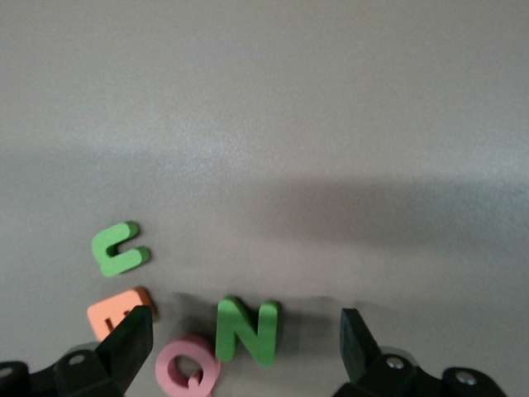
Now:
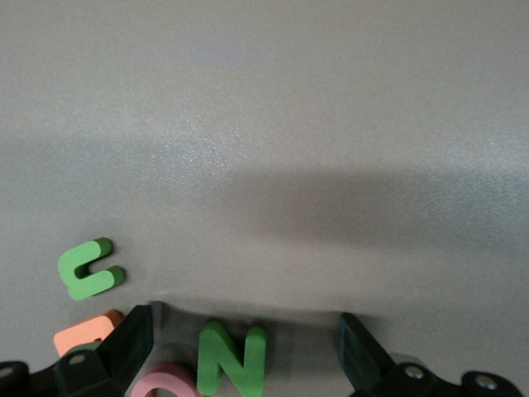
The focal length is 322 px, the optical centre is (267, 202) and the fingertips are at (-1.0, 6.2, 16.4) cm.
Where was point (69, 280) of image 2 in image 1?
[101, 259]
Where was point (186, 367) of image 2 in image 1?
[205, 337]
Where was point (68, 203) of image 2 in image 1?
[99, 191]
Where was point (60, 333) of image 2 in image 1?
[92, 307]
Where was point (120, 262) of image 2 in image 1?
[146, 243]
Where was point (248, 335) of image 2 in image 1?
[261, 307]
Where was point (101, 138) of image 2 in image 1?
[129, 133]
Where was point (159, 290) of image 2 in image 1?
[180, 270]
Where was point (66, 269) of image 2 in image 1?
[99, 248]
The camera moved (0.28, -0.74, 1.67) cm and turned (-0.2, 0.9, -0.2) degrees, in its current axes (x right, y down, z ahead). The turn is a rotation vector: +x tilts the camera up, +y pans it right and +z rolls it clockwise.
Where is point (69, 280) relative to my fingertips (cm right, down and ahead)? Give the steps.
In image 1: (101, 259)
Lens distortion: small
With the camera's turn undone = (101, 259) rotated by (0.2, -0.9, 0.2) degrees = (94, 258)
Parallax in x = 94 - 69 = 25 px
Pixels from centre = 94 - 267 = -173 px
Depth = (focal length * move right - pixels from centre * move ahead) / parallax = (322 * 0.28 - (-173) * 1.67) / 25 = (90.16 - (-288.91)) / 25 = 379.07 / 25 = 15.2 cm
Right of the camera = (x - centre x) * depth / focal length = (69 - 267) * 15.2 / 322 = -9.3 cm
Down from the camera = (y - centre y) * depth / focal length = (280 - 202) * 15.2 / 322 = 3.7 cm
From the fingertips = (right, down, depth) - fingertips = (-9.3, 3.7, 15.2) - (-1.0, 6.2, 16.4) = (-8.3, -2.5, -1.2) cm
Between the fingers? no
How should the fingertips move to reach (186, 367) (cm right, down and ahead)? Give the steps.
In image 1: (205, 337)
Lens distortion: small
With the camera's turn undone = (205, 337) rotated by (0.2, -0.9, 0.2) degrees = (199, 336)
Parallax in y = 336 - 367 = -31 px
Pixels from centre = 336 - 202 = 134 px
Depth = (focal length * move down - pixels from centre * move ahead) / parallax = (322 * (-0.74) - 134 * 1.67) / (-31) = (-238.28 - 223.78) / (-31) = -462.06 / (-31) = 14.9 cm
Right of the camera = (x - centre x) * depth / focal length = (186 - 267) * 14.9 / 322 = -3.7 cm
Down from the camera = (y - centre y) * depth / focal length = (367 - 202) * 14.9 / 322 = 7.6 cm
From the fingertips = (right, down, depth) - fingertips = (-3.7, 7.6, 14.9) - (-1.0, 6.2, 16.4) = (-2.7, 1.4, -1.5) cm
Between the fingers? maybe
